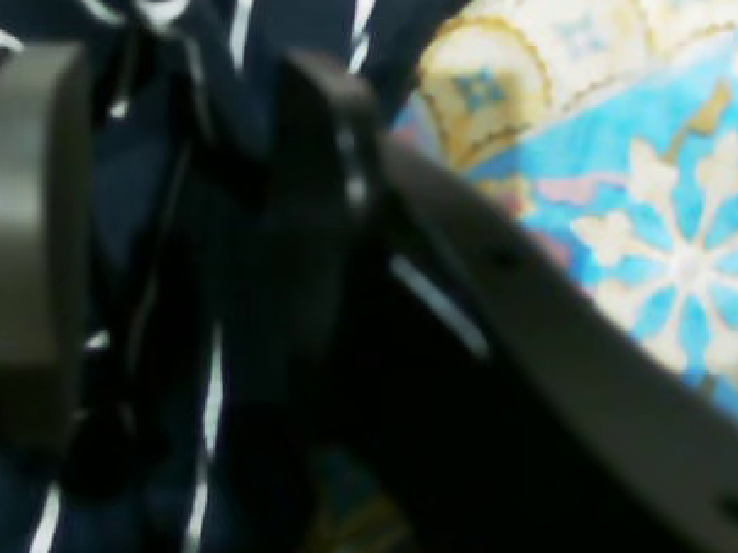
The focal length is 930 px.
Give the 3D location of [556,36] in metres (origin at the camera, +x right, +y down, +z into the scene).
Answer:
(0.043, -0.058, 0.232)

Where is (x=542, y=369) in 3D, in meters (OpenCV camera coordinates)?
(0.012, 0.006, 0.073)

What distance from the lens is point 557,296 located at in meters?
0.083

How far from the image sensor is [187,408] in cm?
17.8

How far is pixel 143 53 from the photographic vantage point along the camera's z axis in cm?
16.3

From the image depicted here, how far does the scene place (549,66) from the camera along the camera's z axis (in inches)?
9.11

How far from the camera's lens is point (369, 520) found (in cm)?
22.7

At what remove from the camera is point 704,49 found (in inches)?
9.53

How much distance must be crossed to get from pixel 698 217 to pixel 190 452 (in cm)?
13.7

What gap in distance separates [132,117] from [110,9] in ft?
0.067

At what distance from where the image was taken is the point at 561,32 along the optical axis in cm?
23.2

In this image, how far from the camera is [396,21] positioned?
181 mm

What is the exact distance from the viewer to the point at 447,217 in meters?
0.092

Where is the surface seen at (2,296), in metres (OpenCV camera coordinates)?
(-0.034, 0.002, 0.083)
